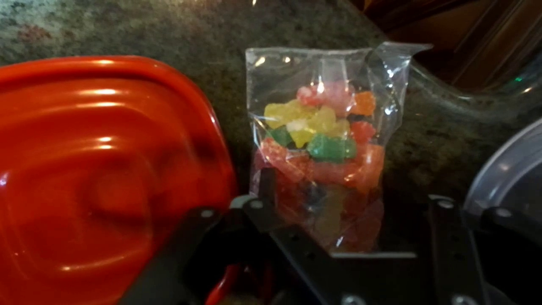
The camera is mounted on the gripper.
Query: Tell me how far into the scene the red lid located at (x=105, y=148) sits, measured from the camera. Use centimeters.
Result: roughly 16.1 cm
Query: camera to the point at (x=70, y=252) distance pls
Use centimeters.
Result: roughly 16.8 cm
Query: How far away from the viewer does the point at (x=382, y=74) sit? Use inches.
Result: roughly 6.5 in
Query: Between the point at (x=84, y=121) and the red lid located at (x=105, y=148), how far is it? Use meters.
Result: roughly 0.017 m
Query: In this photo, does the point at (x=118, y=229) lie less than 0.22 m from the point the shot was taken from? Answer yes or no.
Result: yes
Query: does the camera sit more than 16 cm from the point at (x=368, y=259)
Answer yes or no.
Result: no
